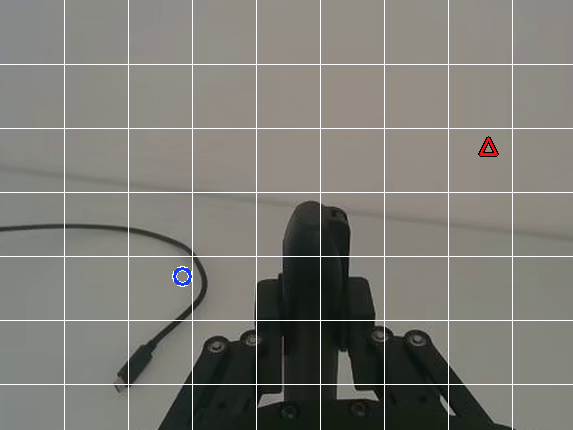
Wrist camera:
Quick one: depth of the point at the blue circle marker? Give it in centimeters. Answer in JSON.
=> {"result_cm": 41.5}
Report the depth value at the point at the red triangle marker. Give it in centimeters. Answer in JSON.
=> {"result_cm": 49.9}
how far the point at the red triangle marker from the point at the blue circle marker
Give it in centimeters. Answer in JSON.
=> {"result_cm": 32.0}
